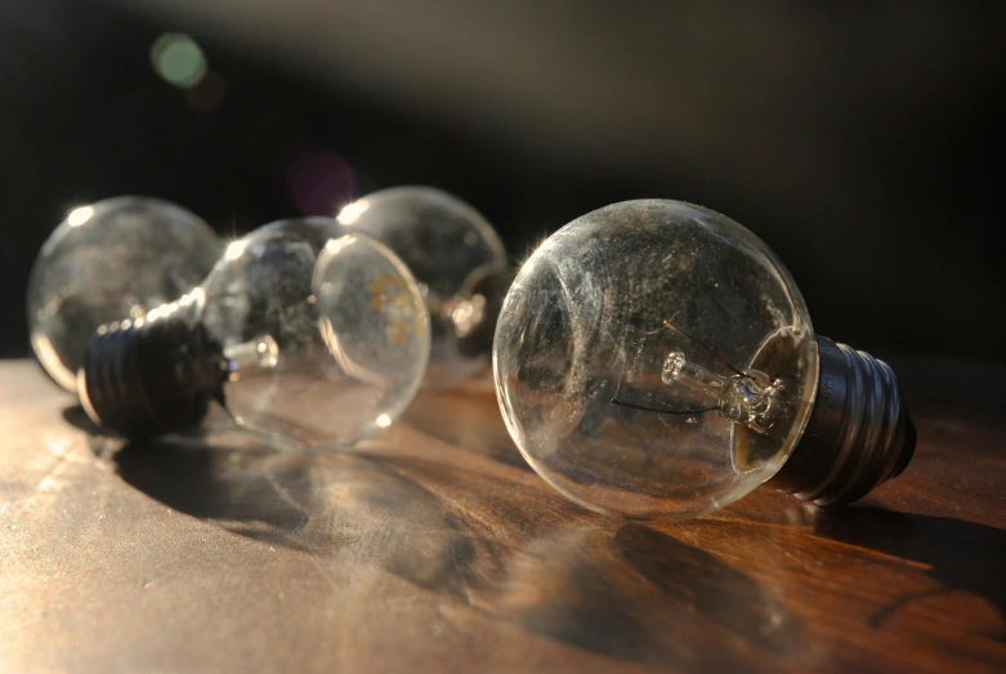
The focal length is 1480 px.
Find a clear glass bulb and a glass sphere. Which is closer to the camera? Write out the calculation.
Clear glass bulb: pixel (275, 342), depth ≈ 33.5 cm
Glass sphere: pixel (653, 360), depth ≈ 27.0 cm
Depths: 27.0 < 33.5
Closer: glass sphere
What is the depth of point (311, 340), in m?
0.336
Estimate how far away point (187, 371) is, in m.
0.348
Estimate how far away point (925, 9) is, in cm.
48.7
